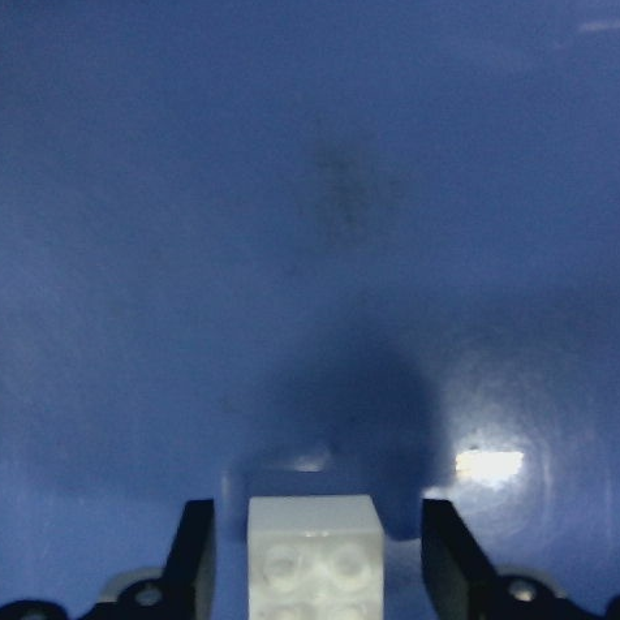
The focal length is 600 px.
What's the left-right separation from the fingertips to the white block?
Left by 0.3 cm.
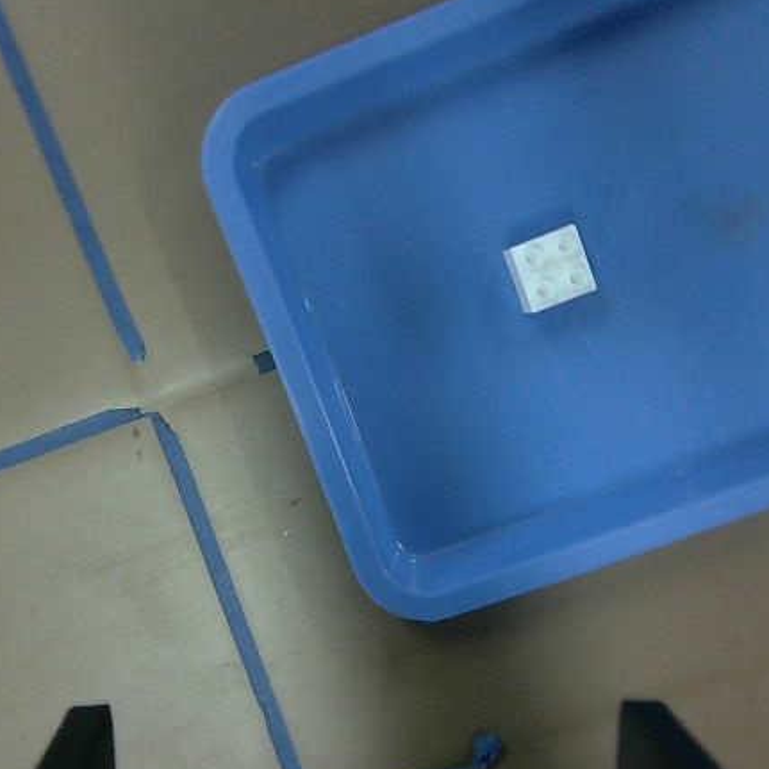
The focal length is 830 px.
What's the left-right separation from the fingertips to the blue tray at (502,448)?
[A] right by 8.5 cm
[B] left by 8.5 cm
A
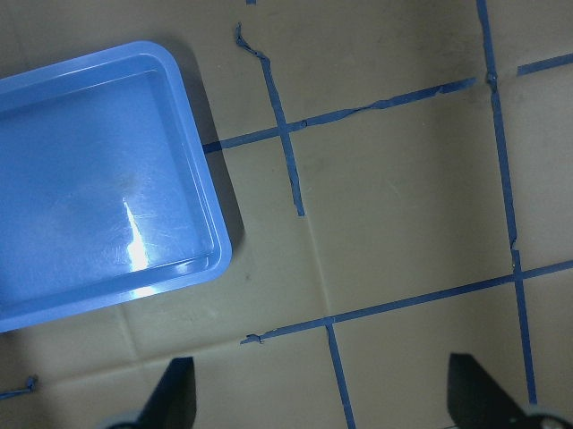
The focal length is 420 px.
What's the left-right separation from the fingertips to the blue tray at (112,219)?
[A] left by 21.9 cm
[B] right by 21.9 cm
A
